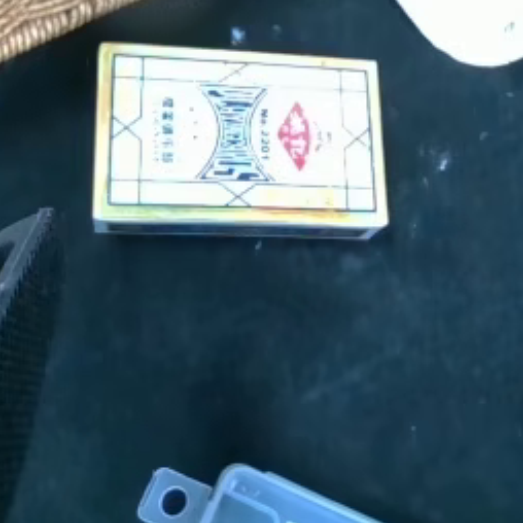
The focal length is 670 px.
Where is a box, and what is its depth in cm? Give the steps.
Position in the image: (237, 153)
Opposite edges: (98, 137), (382, 148)
Apparent size = √((382 − 98)² + (148 − 137)²) = 284 px
Actual size ≈ 9.4 cm
Depth = focal length × actual size / apparent size = 670 × 9.4 / 284 = 22.2 cm
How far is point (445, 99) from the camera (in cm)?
25.4
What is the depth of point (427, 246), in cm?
23.9
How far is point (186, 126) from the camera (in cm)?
21.7
